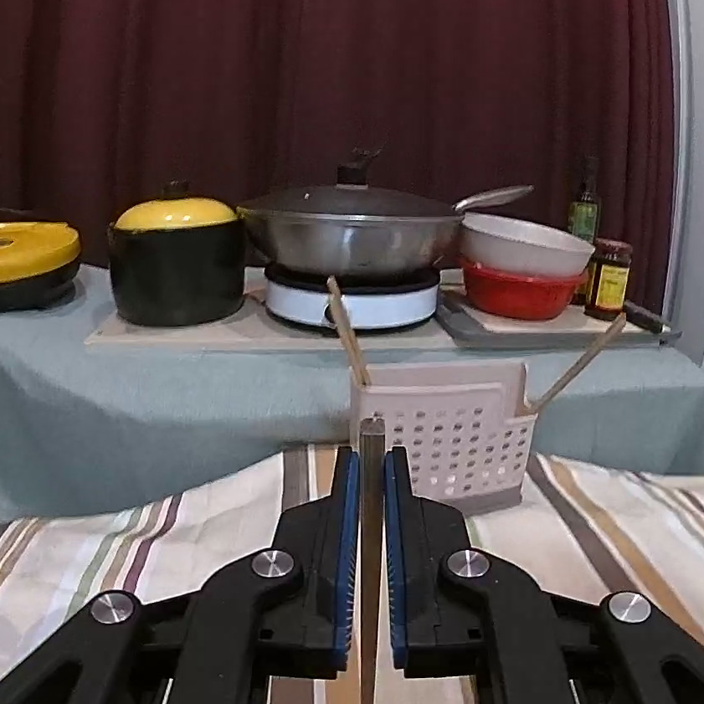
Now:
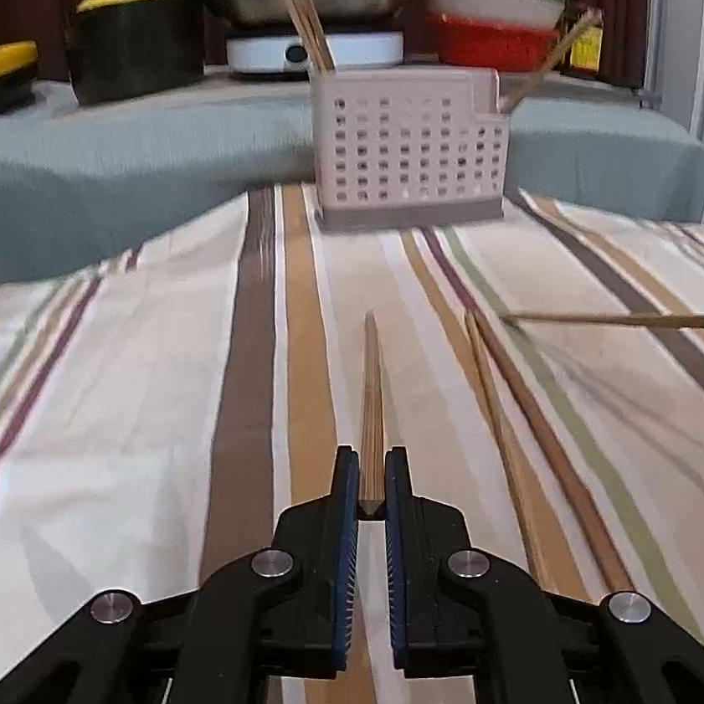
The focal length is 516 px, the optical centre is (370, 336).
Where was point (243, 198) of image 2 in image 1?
[278, 459]
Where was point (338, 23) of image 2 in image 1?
[377, 283]
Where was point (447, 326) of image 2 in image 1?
hidden
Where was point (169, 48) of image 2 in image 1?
[210, 273]
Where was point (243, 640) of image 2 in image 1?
on the gripper
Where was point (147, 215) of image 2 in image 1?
[186, 460]
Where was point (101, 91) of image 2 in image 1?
[142, 311]
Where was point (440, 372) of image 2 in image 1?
[452, 695]
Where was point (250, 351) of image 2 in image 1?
hidden
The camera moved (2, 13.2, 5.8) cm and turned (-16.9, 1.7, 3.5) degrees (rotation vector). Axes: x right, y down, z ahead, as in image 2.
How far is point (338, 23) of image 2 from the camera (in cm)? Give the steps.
In image 1: (377, 283)
Lens distortion: too large to triangulate
Depth by eye ≈ 56.6 cm
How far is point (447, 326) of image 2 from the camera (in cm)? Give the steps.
In image 1: hidden, so can't triangulate
Depth by eye ≈ 34.4 cm
